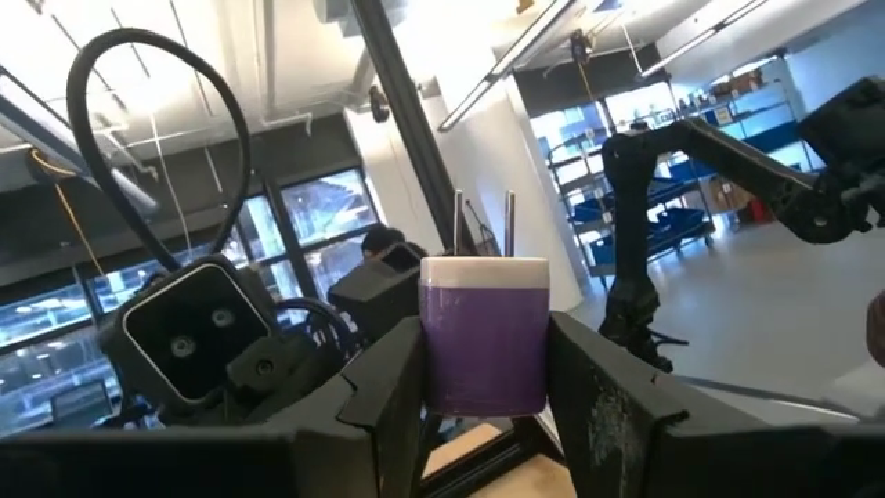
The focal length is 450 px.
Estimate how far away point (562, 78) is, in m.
4.965
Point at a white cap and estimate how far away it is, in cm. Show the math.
Position in the image: (484, 273)
Edges: (420, 270), (548, 273)
Size in the image = √((548 − 420)² + (273 − 270)²) = 128 px
Real size ≈ 2.8 cm
Depth = focal length × real size / size in the image = 450 × 2.8 / 128 = 9.8 cm
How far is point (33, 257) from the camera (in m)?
3.914
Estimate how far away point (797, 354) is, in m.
2.297
